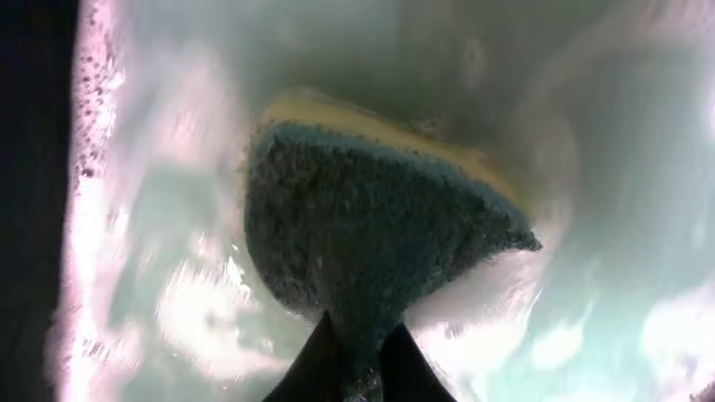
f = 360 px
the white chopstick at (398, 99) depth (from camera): not in the image
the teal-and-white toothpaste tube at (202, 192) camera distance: not in the image
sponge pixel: (369, 223)
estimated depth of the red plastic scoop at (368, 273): red plastic scoop not visible
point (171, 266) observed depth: 0.095 metres
